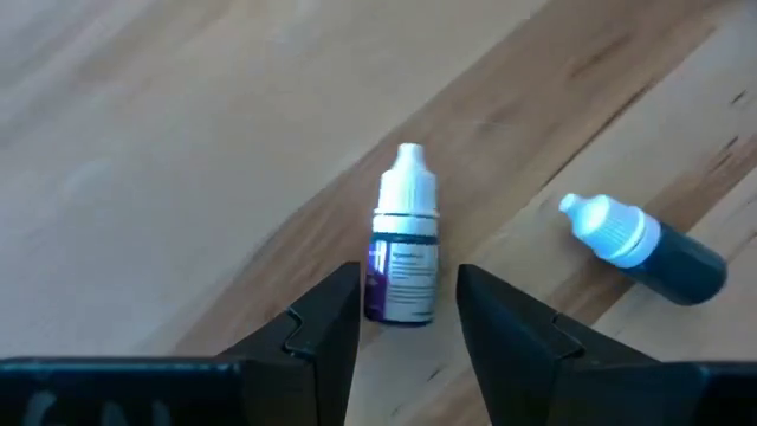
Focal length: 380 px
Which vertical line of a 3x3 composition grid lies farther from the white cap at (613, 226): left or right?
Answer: Left
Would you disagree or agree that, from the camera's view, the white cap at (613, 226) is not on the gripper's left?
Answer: Agree
